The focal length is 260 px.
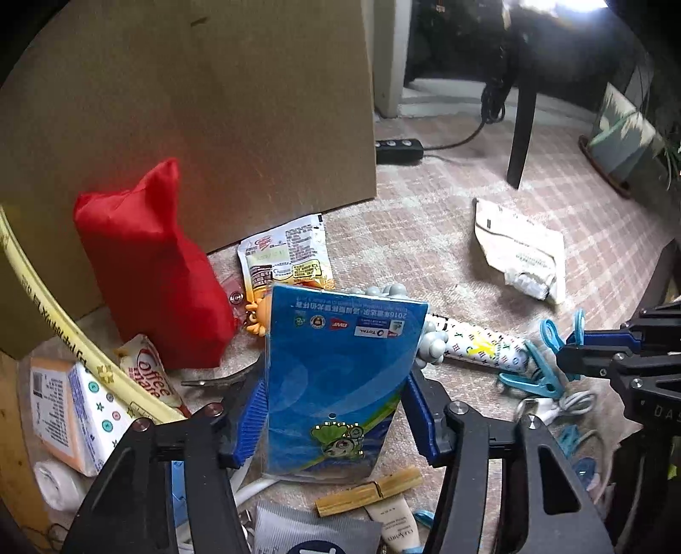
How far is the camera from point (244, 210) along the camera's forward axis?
0.155m

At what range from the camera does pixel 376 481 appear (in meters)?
0.111

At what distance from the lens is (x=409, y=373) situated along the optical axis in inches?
3.88

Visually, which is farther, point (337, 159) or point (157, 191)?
point (337, 159)

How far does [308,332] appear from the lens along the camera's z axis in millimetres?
91

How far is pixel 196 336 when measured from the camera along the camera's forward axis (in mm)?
130

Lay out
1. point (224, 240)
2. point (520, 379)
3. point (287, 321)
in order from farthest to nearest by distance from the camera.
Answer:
point (224, 240) → point (520, 379) → point (287, 321)

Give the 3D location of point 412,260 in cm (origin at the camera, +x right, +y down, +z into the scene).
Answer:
(4.8, -1.6, 16.4)

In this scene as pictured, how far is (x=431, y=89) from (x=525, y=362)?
342 millimetres

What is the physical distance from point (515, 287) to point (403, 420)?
0.377 ft

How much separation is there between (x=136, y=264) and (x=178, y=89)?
88 millimetres

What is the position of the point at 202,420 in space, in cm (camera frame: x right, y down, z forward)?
(-4.4, 4.3, 6.8)

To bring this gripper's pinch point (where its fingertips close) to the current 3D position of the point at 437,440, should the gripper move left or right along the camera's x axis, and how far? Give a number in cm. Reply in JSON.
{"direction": "right", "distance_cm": 3.1}

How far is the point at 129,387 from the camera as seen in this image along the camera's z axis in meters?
0.117

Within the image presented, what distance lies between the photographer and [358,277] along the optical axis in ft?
0.526

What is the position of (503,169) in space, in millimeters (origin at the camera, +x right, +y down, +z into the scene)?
(162, -113, 199)

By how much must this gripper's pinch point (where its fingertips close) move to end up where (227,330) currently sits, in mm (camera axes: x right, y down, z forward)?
(-62, -9, 8)

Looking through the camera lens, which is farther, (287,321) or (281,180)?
(281,180)

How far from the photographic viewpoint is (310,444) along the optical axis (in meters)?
0.106

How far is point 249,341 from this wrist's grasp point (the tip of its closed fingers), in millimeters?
55

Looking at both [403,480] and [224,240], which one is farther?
[224,240]

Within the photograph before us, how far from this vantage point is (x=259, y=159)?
129 mm

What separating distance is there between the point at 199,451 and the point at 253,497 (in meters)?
0.095

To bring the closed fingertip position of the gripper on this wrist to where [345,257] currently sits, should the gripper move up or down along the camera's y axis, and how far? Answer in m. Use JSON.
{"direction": "up", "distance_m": 0.053}

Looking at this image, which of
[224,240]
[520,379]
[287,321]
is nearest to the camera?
[287,321]

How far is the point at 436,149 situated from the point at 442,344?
0.592ft
